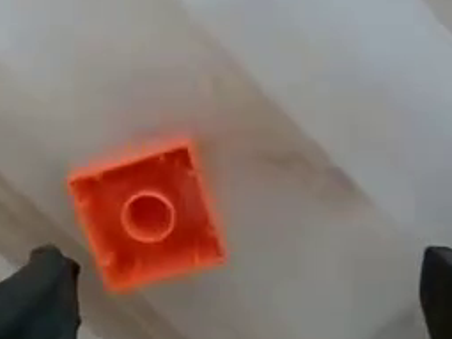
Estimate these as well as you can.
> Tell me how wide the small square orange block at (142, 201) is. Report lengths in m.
0.035 m
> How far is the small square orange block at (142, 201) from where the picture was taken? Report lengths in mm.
160 mm
